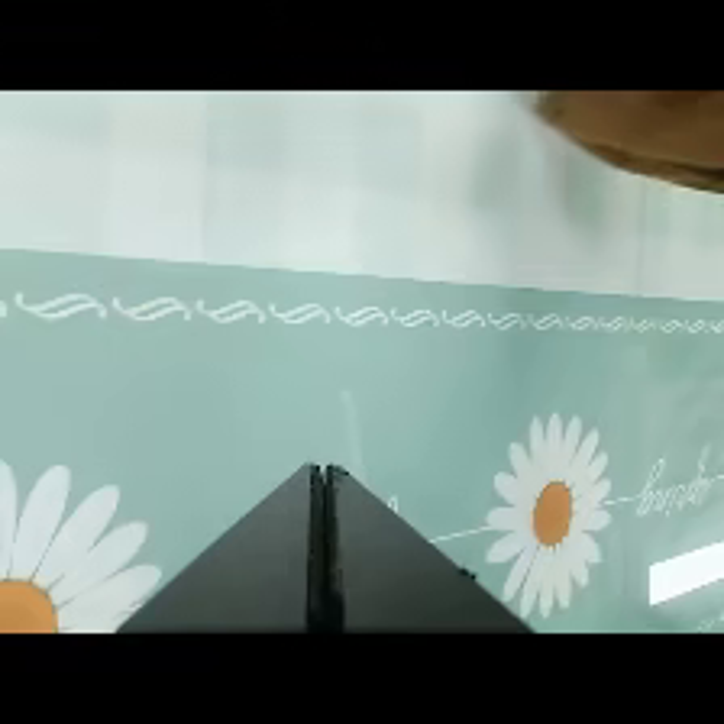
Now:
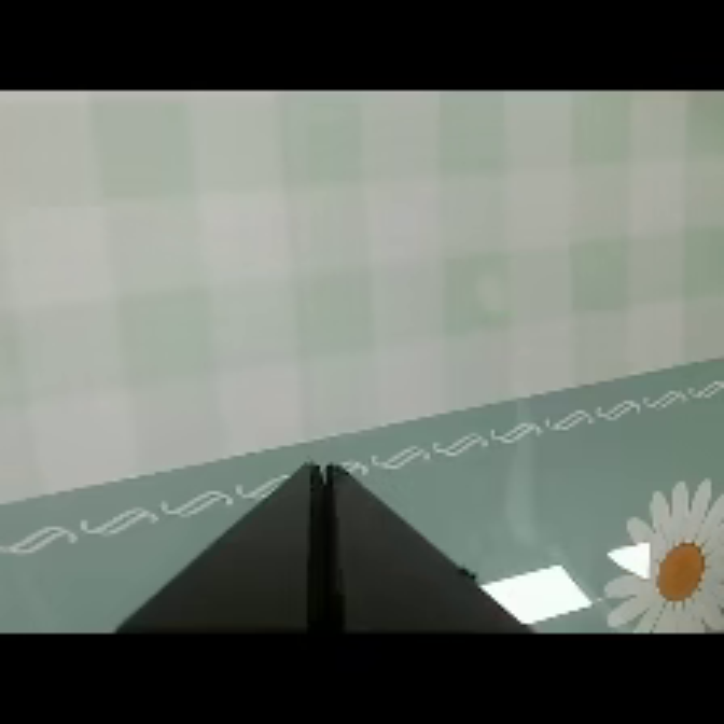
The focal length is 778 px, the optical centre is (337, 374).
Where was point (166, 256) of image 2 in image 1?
out of view
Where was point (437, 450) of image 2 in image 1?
[340, 316]
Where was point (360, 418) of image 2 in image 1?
[260, 252]
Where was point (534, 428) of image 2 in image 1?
[432, 317]
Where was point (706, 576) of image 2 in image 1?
[574, 522]
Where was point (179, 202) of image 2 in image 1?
out of view
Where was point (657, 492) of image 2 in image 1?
[536, 418]
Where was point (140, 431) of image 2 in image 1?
out of view
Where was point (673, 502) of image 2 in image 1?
[549, 433]
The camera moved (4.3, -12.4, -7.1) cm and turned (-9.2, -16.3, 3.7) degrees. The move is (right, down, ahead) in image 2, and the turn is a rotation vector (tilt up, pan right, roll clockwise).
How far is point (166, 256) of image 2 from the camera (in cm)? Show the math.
In image 1: out of view, so can't triangulate
Depth by eye ≈ 33.0 cm
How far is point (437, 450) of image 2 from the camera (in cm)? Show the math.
In image 1: (340, 316)
Lens distortion: small
Without the rotation = (340, 316) rotated by (9.2, 16.3, -3.7) degrees = (563, 174)
Shift in y = 174 - 450 = -276 px
Pixels from centre = 174 - 374 = -200 px
Depth = (focal length · move down - pixels from centre · move ahead) / shift = (778 · (-12.4) - (-200) · (-7.1)) / (-276) = (-9647.2 - 1420) / (-276) = -11067.2 / (-276) = 40.1 cm
